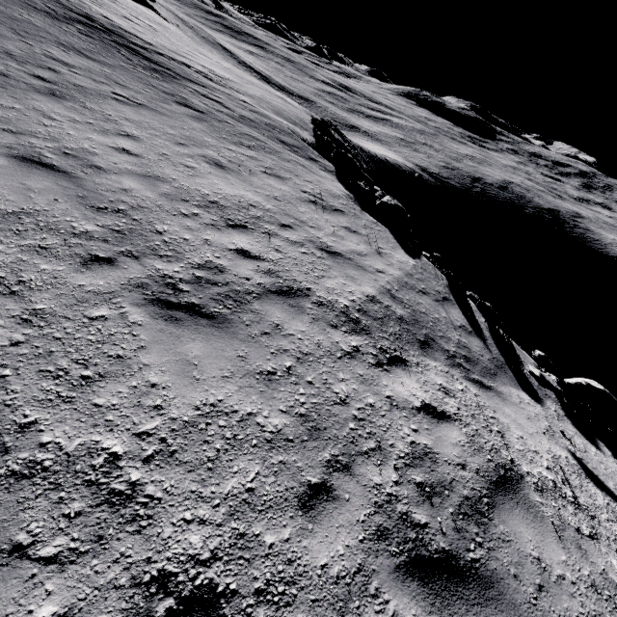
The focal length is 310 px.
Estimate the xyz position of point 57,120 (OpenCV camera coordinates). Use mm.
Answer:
(-5581, -4167, 6855)

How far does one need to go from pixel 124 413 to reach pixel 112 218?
11.8 feet

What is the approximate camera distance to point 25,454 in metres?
2.50

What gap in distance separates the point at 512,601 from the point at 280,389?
10.1ft

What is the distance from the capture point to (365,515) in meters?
3.10

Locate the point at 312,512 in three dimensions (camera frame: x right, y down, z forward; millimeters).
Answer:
(41, 1944, 2941)

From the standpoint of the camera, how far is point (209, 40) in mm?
60375

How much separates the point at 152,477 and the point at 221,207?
18.2 ft

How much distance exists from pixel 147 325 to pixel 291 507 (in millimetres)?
2639

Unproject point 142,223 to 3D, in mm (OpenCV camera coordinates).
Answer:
(-2864, -1469, 5312)

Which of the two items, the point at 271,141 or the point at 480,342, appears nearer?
the point at 480,342

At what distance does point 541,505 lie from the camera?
13.0 feet

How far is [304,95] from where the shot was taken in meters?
76.4

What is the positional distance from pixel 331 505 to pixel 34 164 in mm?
7118

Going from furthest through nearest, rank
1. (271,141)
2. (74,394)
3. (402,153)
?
(402,153), (271,141), (74,394)

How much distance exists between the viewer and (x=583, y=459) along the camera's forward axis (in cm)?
584

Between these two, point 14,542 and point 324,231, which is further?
point 324,231

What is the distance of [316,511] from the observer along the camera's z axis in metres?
2.96

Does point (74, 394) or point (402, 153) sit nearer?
point (74, 394)

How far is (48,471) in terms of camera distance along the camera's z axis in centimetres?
247

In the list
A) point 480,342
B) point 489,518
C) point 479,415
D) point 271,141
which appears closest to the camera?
point 489,518

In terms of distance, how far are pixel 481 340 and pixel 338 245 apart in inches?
174

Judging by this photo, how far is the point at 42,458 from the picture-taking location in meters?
2.52
